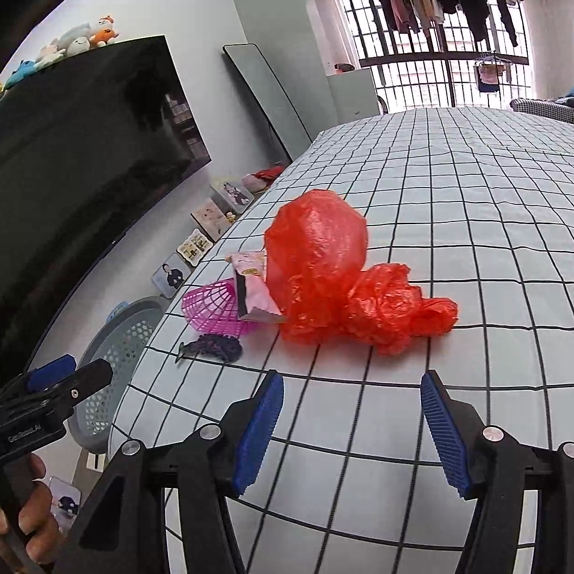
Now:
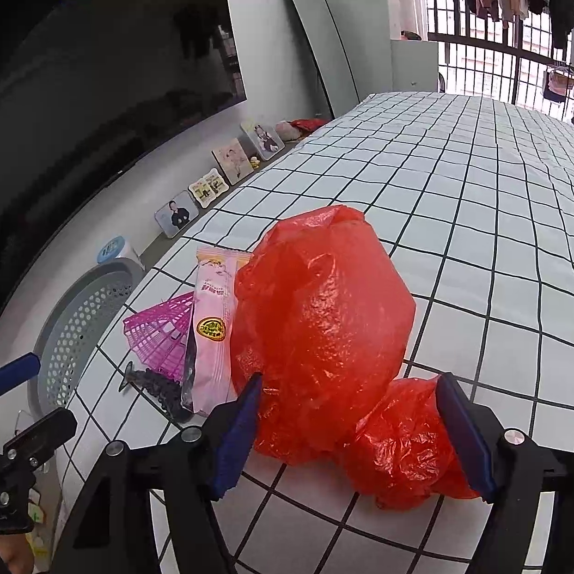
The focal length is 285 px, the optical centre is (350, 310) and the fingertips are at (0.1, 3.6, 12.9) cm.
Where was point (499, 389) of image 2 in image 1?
[449, 281]
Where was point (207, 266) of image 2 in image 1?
[237, 254]
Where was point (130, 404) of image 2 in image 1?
[185, 370]
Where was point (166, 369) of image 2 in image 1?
[216, 331]
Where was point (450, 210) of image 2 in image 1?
[396, 197]
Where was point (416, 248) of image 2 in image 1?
[375, 224]
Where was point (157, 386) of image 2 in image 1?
[211, 341]
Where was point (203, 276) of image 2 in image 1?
[237, 257]
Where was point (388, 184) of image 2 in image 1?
[348, 193]
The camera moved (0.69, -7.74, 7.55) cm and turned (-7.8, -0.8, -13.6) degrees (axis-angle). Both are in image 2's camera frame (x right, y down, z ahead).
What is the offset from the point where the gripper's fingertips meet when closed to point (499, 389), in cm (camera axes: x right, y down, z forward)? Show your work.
Match in image 1: (449, 281)
Lens distortion: too large to triangulate
Depth ≈ 13.8 cm
Right of the camera ≈ 8.3 cm
Down from the camera ≈ 4.4 cm
Offset = (right, down, depth) − fingertips = (8.3, 4.4, 13.8) − (0.1, 3.6, 12.9) = (8.2, 0.8, 0.9) cm
Between the fingers? no
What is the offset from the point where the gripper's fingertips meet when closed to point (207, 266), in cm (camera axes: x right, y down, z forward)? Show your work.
Match in image 1: (237, 254)
Lens distortion: large, but it has little effect on this depth
With the camera's turn undone = (237, 254) rotated by (7.8, 0.8, 13.6) degrees = (258, 187)
Parallax in y = 187 − 266 = -79 px
Pixels from centre = 187 − 310 = -123 px
Depth = (focal length × move down − pixels from centre × move ahead) / parallax = (285 × (-7.74) − (-123) × 7.55) / (-79) = (-2205.9 − (-928.65)) / (-79) = -1277.25 / (-79) = 16.2 cm
Right of the camera ≈ -9.0 cm
Down from the camera ≈ -2.8 cm
Offset = (right, down, depth) − fingertips = (-9.0, -2.8, 16.2) − (0.1, 3.6, 12.9) = (-9.1, -6.4, 3.3) cm
Between the fingers? no
